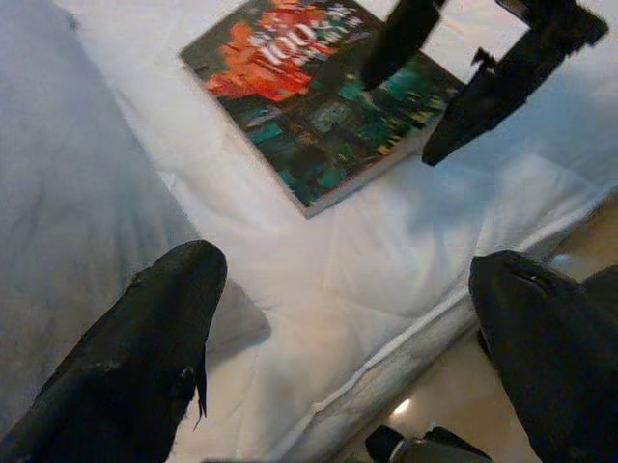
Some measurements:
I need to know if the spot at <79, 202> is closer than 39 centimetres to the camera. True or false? true
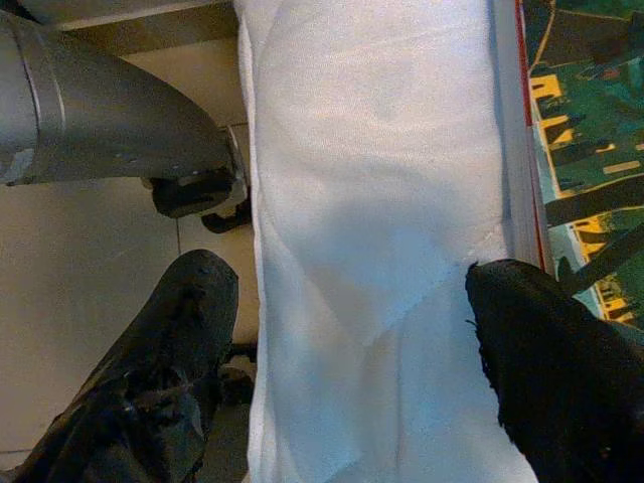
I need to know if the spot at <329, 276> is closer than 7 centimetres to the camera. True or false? false
